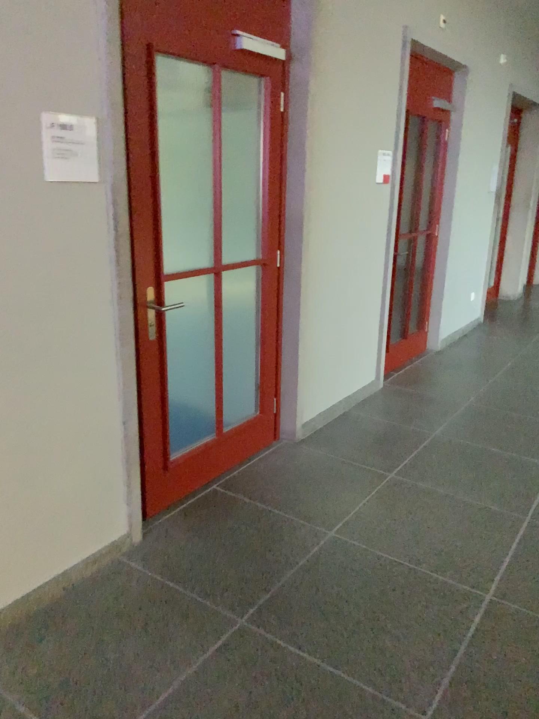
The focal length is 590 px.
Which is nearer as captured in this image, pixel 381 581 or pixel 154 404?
pixel 381 581

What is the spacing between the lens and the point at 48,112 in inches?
74.0

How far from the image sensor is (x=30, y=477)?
6.79 ft

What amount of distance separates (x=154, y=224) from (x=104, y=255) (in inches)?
13.0

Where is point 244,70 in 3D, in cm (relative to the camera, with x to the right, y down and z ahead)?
(-11, -128, 270)

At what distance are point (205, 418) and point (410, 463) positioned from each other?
120cm

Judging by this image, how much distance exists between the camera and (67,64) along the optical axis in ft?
6.26

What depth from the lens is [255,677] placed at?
1881 millimetres

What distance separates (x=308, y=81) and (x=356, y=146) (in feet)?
2.08

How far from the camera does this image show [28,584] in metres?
2.12

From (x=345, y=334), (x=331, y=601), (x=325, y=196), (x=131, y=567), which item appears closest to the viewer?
(x=331, y=601)

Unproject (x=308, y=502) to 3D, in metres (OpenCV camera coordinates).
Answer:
(0.20, 0.74, 2.90)

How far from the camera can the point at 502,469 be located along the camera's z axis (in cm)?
324

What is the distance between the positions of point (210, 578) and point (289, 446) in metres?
1.26

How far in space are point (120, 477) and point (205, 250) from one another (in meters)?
1.30

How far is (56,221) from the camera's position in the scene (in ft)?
6.49

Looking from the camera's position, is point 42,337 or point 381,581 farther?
point 381,581

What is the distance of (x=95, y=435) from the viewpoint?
7.53 feet

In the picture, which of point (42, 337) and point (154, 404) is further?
point (154, 404)

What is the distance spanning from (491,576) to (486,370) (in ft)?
9.21

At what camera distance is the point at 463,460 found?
3346mm

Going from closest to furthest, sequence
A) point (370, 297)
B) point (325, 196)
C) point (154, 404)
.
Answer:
point (154, 404) < point (325, 196) < point (370, 297)

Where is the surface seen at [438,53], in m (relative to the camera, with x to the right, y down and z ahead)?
(1.26, -2.22, 4.43)
